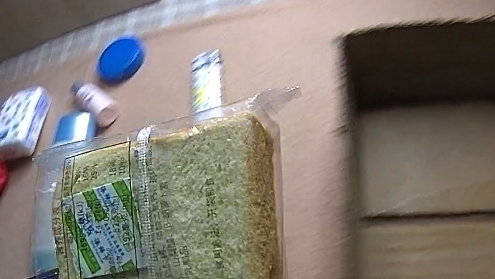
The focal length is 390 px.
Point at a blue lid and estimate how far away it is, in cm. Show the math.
Pixel: (120, 60)
Endpoints: (101, 78), (139, 41)
Size in the image = sqrt((139 - 101)^2 + (78 - 41)^2) = 53 px
Actual size ≈ 5.1 cm
Distance from the camera = focal length * actual size / size in the image = 390 * 5.1 / 53 = 37.5 cm
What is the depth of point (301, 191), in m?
0.238
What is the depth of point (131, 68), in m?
0.345
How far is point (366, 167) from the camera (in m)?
0.215
